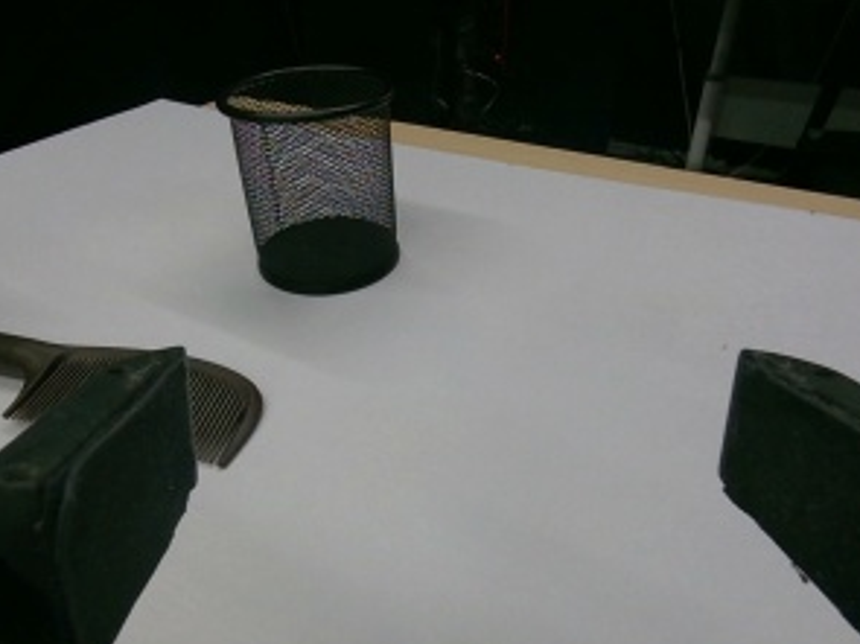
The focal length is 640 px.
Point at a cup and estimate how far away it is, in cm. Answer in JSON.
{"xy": [310, 205], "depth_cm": 31.4}
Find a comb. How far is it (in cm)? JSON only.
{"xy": [53, 365], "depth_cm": 28.6}
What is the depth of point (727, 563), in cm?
20.4
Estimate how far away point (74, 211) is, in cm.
44.5
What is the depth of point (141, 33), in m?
1.369
